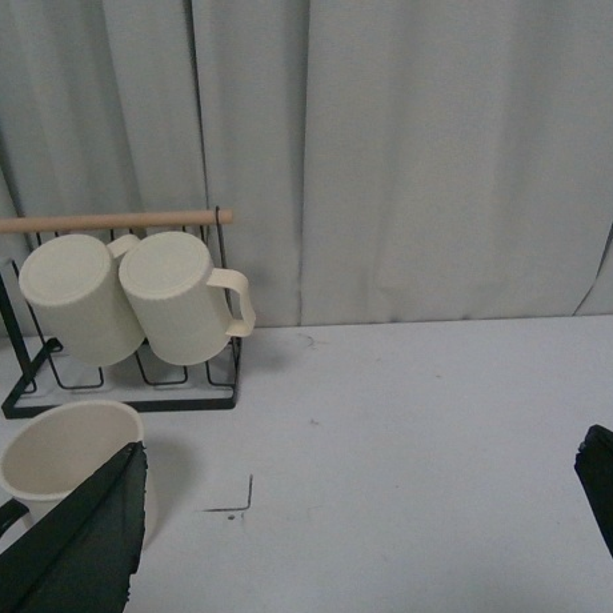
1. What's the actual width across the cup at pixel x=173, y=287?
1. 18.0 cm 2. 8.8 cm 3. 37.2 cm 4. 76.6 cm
2
